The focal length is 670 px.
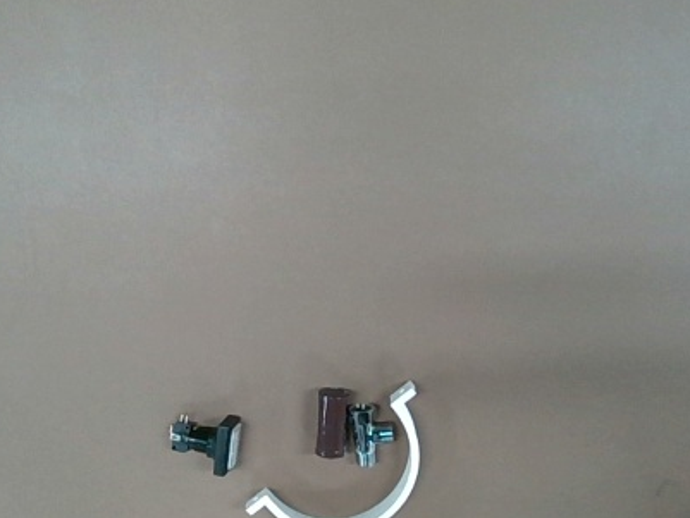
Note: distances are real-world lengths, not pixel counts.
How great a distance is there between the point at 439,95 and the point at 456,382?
261mm

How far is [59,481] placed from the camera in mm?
624

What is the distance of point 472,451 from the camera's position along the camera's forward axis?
2.074 ft

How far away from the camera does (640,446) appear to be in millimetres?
637

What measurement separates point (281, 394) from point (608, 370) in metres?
0.309

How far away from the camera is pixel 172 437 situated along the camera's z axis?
60.8 centimetres

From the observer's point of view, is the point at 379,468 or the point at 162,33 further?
the point at 379,468

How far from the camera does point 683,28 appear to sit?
603 millimetres

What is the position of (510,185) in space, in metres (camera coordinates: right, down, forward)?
(0.147, -0.065, 0.611)

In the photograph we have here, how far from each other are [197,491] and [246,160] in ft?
1.049

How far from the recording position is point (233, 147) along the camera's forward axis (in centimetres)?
60.0

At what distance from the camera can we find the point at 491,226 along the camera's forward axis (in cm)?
61.4

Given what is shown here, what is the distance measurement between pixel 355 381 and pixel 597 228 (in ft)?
0.856

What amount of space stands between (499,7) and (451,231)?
0.633 ft

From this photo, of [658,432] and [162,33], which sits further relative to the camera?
[658,432]

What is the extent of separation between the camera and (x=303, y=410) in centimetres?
62.4

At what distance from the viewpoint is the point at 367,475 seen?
0.632m

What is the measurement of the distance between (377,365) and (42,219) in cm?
33.6

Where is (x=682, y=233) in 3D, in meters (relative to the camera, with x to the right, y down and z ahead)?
(0.305, -0.022, 0.619)

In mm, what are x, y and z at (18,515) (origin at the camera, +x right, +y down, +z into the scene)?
(-326, 254, 626)
